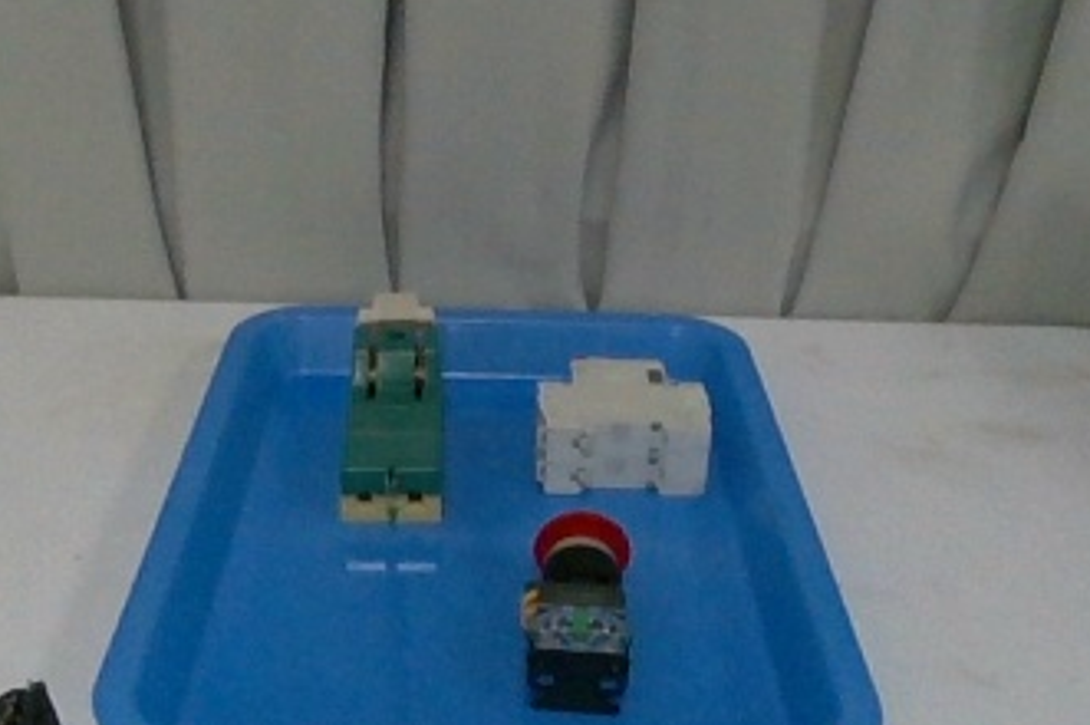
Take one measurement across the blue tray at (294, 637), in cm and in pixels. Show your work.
Real size ~ 25.7 cm
Edges: (152, 539), (821, 553)
Apparent size = sqrt((821 - 152)**2 + (553 - 539)**2) = 669 px
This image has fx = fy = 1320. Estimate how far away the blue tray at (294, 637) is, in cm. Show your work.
Depth = focal length * real size / apparent size = 1320 * 25.7 / 669 = 50.7 cm
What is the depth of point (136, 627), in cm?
45.9
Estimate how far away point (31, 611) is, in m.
0.52
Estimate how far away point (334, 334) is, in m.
0.68
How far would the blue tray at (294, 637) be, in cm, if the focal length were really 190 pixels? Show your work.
Depth = focal length * real size / apparent size = 190 * 25.7 / 669 = 7.3 cm
